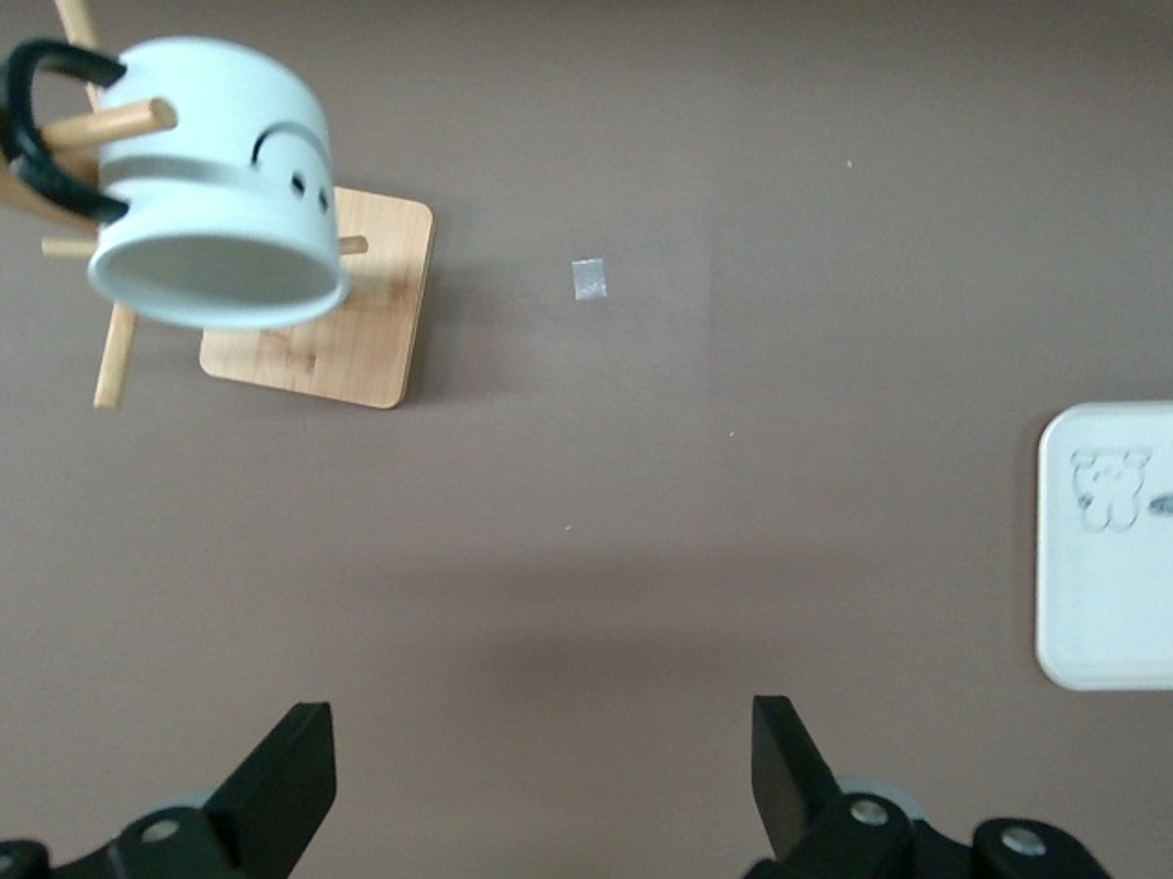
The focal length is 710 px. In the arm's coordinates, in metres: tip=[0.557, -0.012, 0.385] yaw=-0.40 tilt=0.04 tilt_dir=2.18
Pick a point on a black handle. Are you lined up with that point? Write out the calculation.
Black handle: at (96, 65)
Where the gripper would land: (597, 493)
Offset right in the picture ≈ -0.168 m
Offset up in the picture ≈ 0.196 m
Picture right, in the arm's axes = (cos(yaw), sin(yaw)) = (cos(-0.40), sin(-0.40)) = (0.921, -0.389)
Picture up, in the arm's axes = (-sin(yaw), cos(yaw)) = (0.389, 0.921)
Move = offset right * picture right + offset up * picture up = -0.168 * (0.921, -0.389) + 0.196 * (0.389, 0.921) = (-0.078, 0.246) m
Target = tip + move = (0.557, -0.012) + (-0.078, 0.246) = (0.479, 0.234) m
Length of the move = sqrt((-0.078)^2 + 0.246^2) = 0.258 m
Lined up (within 0.02 m)? 0.258 >= 0.02, so no
